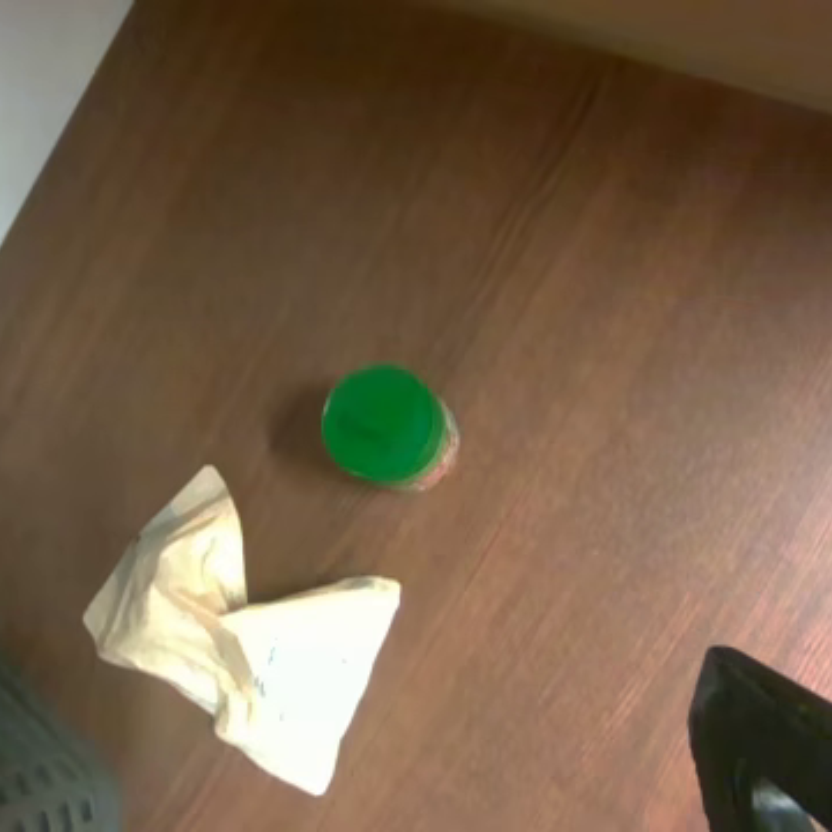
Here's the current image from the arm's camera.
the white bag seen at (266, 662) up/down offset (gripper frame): Down by 0.254 meters.
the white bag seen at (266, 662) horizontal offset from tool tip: Left by 0.028 meters.
